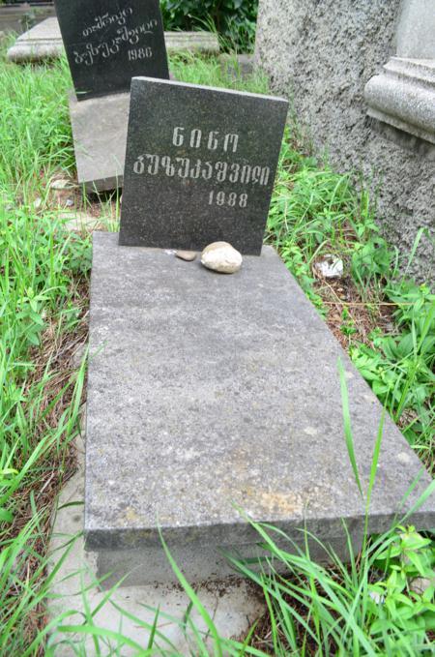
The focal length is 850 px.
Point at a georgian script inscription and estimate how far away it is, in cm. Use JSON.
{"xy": [207, 165], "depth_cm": 233.4}
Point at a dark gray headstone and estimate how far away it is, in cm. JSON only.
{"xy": [199, 164], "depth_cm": 233.0}
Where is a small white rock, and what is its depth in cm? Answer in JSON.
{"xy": [221, 257], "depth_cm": 231.4}
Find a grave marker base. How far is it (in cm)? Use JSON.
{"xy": [100, 140], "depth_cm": 322.2}
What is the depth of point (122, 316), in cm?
205.7
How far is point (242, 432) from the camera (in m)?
1.793
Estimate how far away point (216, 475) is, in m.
1.701
